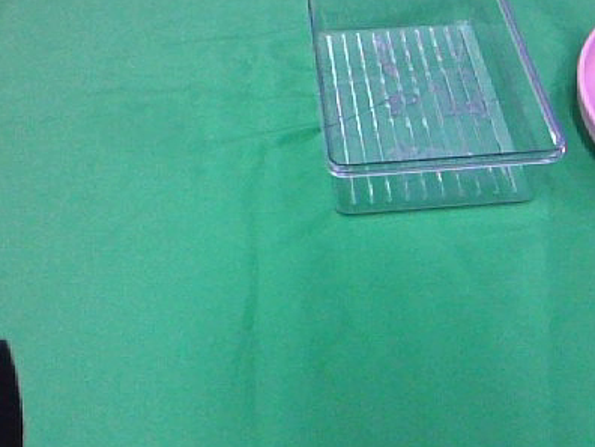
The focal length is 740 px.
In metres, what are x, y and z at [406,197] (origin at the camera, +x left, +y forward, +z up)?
(-0.066, 0.445, 0.015)

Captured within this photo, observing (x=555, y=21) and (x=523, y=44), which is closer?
(x=523, y=44)

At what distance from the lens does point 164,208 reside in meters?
0.45

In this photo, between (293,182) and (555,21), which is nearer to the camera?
(293,182)

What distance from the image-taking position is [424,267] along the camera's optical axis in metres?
0.42

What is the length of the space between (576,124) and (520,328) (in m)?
0.16

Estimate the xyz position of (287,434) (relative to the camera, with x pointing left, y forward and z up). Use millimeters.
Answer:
(5, 368, -102)

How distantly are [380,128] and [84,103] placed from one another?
20.3 centimetres

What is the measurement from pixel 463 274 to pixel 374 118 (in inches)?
5.11

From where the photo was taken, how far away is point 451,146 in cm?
47.4

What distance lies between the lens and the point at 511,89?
18.71 inches

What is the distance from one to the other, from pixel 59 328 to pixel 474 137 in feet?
0.91

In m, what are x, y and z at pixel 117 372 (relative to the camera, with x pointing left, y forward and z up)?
(0.093, 0.390, -0.077)

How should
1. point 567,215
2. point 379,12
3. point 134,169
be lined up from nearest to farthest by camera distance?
point 567,215
point 134,169
point 379,12

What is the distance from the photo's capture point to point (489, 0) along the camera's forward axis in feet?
1.68

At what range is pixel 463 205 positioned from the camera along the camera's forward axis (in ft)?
1.46

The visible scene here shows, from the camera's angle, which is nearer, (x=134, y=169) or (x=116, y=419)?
(x=116, y=419)

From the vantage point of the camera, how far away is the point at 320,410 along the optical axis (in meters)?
0.38

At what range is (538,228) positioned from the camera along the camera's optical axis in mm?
436

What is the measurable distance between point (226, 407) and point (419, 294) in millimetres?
121

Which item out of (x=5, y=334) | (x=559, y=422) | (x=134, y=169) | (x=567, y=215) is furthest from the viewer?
(x=134, y=169)

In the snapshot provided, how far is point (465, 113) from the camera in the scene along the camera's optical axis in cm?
49.3

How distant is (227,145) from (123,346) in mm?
150
